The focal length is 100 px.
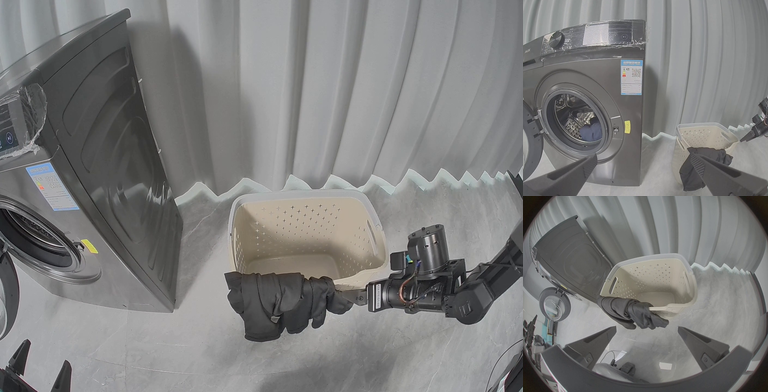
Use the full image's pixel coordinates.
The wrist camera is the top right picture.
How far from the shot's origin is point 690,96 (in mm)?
960

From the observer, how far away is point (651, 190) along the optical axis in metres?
0.480

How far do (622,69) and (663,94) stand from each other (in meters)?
0.675

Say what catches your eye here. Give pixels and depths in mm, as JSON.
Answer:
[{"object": "blue garment", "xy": [591, 132], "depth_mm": 519}]

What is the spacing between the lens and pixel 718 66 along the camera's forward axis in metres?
0.858

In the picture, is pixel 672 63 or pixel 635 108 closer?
pixel 635 108

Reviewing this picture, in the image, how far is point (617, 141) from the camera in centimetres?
37.8

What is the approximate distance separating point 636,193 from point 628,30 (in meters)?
0.810

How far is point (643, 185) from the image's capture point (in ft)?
1.695

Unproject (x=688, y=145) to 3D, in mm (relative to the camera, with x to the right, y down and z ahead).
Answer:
(218, 239, 452)

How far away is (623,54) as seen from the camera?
11.11 inches

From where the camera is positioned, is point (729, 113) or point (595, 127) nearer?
point (595, 127)

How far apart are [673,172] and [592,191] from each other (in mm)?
579

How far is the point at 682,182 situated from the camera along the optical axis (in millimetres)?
435

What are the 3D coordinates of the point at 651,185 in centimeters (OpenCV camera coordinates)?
(4.3, 57.3, 51.4)

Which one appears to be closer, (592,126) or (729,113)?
(592,126)

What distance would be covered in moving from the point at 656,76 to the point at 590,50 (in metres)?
0.628

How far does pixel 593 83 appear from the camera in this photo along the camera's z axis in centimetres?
30.8
